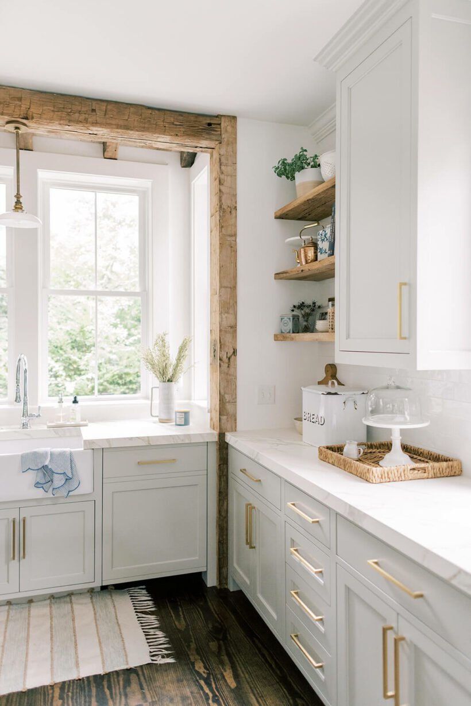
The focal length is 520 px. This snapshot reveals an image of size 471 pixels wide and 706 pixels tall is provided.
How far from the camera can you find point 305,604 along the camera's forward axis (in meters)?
1.94

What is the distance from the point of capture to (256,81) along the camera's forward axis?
8.09ft

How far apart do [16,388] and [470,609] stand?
266 cm

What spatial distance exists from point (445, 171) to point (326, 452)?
113 centimetres

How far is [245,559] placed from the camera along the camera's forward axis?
102 inches

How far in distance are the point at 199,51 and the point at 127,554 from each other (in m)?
2.42

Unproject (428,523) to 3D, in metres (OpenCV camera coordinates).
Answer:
(0.52, 0.46, 1.40)

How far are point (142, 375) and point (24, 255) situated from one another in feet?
3.50

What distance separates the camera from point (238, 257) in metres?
2.85

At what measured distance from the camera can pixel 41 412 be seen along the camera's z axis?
10.5 ft

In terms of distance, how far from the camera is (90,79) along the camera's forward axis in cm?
245

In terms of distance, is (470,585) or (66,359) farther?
(66,359)

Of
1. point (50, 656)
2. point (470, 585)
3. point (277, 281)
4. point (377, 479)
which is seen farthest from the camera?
point (277, 281)

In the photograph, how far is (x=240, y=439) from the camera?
263 cm

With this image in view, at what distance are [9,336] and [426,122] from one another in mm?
2633

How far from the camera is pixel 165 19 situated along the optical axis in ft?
6.53

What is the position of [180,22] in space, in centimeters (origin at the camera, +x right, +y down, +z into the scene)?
(-21, -128, 202)

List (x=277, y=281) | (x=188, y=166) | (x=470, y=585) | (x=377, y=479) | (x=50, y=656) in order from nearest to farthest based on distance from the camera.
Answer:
(x=470, y=585)
(x=377, y=479)
(x=50, y=656)
(x=277, y=281)
(x=188, y=166)

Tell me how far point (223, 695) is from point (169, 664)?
30cm

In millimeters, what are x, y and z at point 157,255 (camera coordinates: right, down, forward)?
(-531, -663, 3518)

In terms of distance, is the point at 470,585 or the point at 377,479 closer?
the point at 470,585

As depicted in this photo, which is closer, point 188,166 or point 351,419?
point 351,419

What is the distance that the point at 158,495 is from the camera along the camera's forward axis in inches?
108
